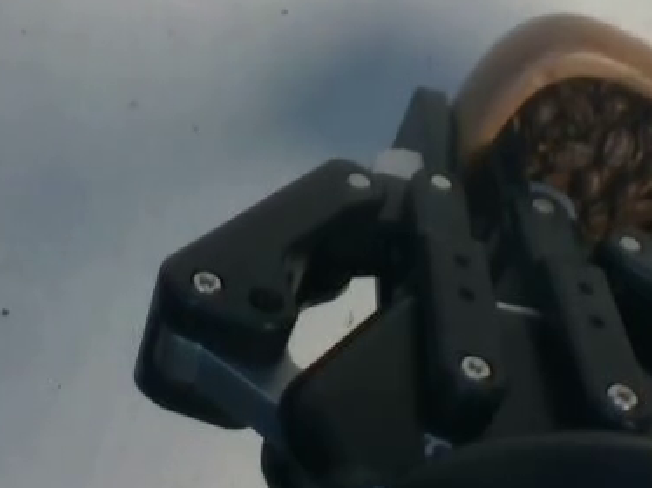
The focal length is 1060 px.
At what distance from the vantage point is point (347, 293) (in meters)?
0.363

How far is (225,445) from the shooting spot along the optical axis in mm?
393

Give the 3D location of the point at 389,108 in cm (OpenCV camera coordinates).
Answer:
(2.0, -4.2, 33.0)

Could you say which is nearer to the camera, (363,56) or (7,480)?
(363,56)

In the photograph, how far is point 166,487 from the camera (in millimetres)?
400

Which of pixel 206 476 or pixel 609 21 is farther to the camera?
pixel 206 476

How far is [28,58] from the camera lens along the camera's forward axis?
0.310 meters

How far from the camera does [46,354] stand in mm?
364

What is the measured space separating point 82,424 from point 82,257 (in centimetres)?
7.1

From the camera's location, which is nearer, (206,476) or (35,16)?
(35,16)

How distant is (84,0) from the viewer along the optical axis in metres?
0.304

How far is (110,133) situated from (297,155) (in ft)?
0.189

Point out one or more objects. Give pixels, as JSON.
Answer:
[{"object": "cup", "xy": [590, 98]}]

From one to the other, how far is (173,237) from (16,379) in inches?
3.13

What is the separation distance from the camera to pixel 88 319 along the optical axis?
35.8 cm

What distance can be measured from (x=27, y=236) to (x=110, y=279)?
0.030 m

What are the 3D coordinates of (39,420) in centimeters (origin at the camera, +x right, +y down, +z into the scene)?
(-10.3, 6.4, 37.8)

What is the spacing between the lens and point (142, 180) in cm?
33.3
